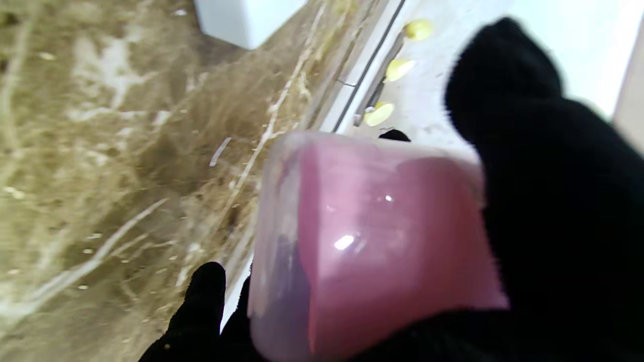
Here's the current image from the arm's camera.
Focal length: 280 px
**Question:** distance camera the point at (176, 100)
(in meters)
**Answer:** 0.144

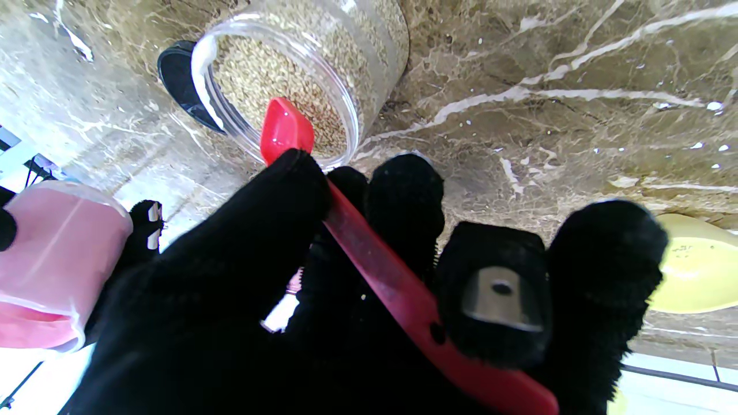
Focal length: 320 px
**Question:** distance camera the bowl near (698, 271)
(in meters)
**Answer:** 0.231

